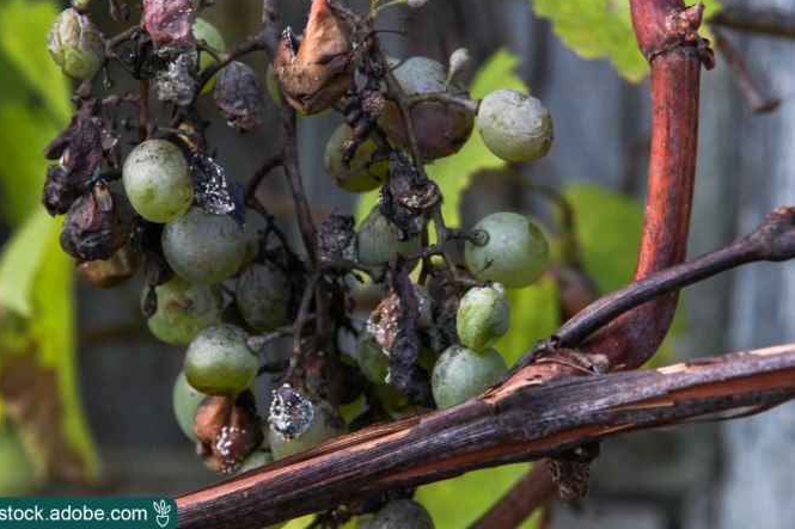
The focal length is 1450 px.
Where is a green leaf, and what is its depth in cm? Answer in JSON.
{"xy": [606, 12], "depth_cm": 30.7}
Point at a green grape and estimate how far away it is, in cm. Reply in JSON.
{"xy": [428, 114], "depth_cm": 22.2}
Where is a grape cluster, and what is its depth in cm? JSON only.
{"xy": [252, 254], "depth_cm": 23.5}
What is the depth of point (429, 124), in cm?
22.2
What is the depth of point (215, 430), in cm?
23.4
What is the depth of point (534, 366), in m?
0.203
